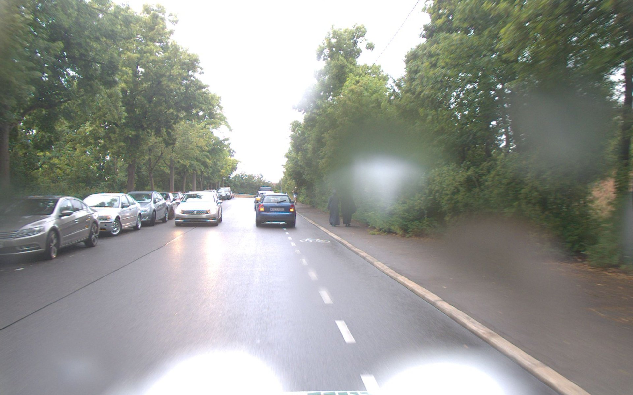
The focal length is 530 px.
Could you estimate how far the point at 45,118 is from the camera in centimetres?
1771

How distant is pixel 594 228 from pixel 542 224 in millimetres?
1389

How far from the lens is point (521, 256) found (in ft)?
42.3

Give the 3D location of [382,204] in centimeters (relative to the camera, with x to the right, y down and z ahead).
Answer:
(222, 34, 1947)

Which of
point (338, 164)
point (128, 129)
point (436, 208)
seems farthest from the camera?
point (128, 129)

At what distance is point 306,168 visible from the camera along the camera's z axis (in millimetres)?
42160

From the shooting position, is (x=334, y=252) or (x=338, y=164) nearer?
(x=334, y=252)

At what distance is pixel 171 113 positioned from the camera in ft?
103

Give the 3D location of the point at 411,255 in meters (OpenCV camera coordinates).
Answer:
(2.16, 1.39, 12.76)

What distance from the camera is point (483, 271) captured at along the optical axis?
10.5 metres

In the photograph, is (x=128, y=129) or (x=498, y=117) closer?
(x=498, y=117)

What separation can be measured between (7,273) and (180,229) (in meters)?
10.3

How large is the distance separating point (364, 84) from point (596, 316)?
62.6 ft

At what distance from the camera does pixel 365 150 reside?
23.1 m

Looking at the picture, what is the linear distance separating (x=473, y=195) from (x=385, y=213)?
19.3ft

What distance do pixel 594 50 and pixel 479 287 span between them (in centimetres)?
392

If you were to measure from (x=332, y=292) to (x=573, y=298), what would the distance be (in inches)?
141

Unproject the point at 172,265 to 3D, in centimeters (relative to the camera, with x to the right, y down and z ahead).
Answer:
(-303, 139, 1085)

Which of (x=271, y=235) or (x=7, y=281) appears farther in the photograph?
(x=271, y=235)

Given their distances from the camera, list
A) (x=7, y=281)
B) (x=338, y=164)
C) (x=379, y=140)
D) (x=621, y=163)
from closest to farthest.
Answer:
(x=7, y=281) < (x=621, y=163) < (x=379, y=140) < (x=338, y=164)

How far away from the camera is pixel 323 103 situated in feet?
99.7

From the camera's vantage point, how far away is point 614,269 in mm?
10674

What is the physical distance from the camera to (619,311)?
6759 millimetres
